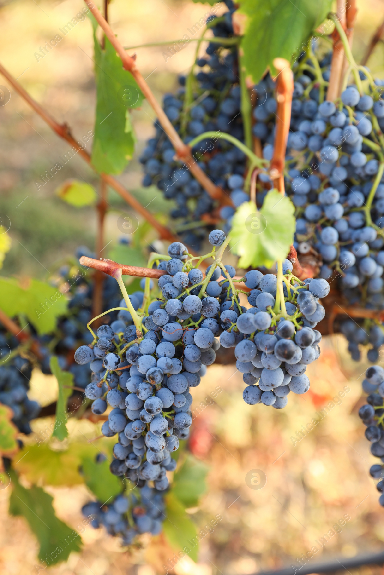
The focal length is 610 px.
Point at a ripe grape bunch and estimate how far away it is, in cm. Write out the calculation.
Position in the image: (155, 363)
Edge pixels: (121, 533), (213, 232)
Size in pixels = sqrt((213 - 121)^2 + (533 - 232)^2) = 315 px
True size: about 17.7 cm
Distance = focal length * true size / size in pixels = 610 * 17.7 / 315 = 34.3 cm
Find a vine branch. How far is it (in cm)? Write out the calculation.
Position in the image: (282, 121)
Edge pixels: (279, 190), (283, 58)
Size in pixels = sqrt((283 - 279)^2 + (190 - 58)^2) = 132 px
True size: about 8.0 cm
Distance = focal length * true size / size in pixels = 610 * 8.0 / 132 = 37.0 cm
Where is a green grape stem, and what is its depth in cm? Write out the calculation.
Position in the image: (348, 52)
Edge pixels: (334, 14), (363, 93)
Size in pixels = sqrt((363 - 334)^2 + (93 - 14)^2) = 84 px
True size: about 5.5 cm
Distance = focal length * true size / size in pixels = 610 * 5.5 / 84 = 39.9 cm
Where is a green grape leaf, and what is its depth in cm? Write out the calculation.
Position in the image: (113, 110)
Edge pixels: (92, 18), (115, 172)
Size in pixels = sqrt((115 - 92)^2 + (172 - 18)^2) = 156 px
True size: about 11.7 cm
Distance = focal length * true size / size in pixels = 610 * 11.7 / 156 = 45.8 cm
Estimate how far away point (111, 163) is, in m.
0.467
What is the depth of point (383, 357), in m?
0.476
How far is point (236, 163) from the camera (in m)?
0.481
